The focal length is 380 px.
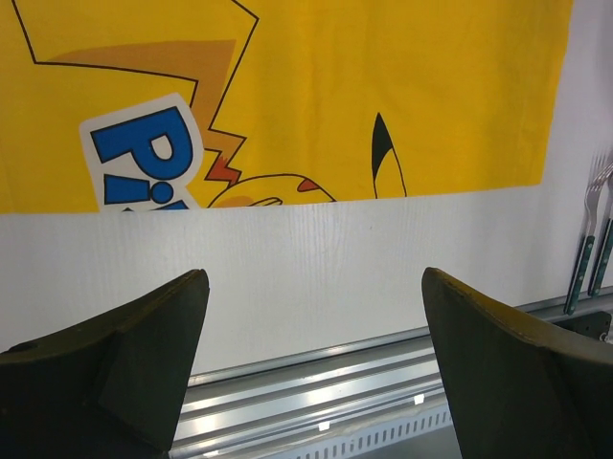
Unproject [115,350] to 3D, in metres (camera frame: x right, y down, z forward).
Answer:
(-0.044, 0.027, 0.082)

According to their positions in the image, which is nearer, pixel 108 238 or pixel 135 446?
pixel 135 446

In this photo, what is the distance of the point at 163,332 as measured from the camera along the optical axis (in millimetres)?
108

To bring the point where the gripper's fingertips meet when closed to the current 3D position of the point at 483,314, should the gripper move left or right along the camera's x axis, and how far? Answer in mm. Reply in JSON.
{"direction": "right", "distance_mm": 43}

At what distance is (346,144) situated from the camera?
1.099ft

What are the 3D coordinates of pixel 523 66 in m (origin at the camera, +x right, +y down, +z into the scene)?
(0.215, -0.166, 0.376)

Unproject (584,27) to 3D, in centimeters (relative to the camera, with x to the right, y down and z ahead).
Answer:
(28.7, -21.3, 38.9)

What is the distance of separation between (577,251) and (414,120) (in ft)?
1.04

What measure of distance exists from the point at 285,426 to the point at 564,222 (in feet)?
1.36

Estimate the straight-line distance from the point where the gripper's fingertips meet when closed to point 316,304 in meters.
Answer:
0.23

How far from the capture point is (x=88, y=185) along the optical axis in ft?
0.90

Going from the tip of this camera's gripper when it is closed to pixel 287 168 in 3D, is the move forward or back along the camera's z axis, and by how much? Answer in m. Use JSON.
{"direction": "forward", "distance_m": 0.173}

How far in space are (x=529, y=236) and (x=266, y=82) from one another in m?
0.36

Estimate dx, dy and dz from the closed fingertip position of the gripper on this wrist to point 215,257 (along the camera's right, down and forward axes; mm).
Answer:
(-85, 5, 175)

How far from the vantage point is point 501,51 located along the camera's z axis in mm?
362

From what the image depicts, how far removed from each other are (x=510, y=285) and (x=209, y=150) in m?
0.39

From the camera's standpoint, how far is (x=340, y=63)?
12.27 inches

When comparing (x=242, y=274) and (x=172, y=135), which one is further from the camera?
(x=242, y=274)

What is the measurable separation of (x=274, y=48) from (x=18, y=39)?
0.17 meters

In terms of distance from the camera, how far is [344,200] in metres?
0.35

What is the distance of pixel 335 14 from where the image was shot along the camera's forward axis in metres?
0.30

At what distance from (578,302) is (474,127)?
32.4 cm

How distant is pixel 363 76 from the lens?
322 mm

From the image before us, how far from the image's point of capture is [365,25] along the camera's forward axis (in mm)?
310

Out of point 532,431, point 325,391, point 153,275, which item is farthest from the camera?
point 325,391

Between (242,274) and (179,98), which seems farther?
(242,274)

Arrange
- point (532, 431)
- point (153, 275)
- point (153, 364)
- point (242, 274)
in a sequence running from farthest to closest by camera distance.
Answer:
1. point (242, 274)
2. point (153, 275)
3. point (153, 364)
4. point (532, 431)
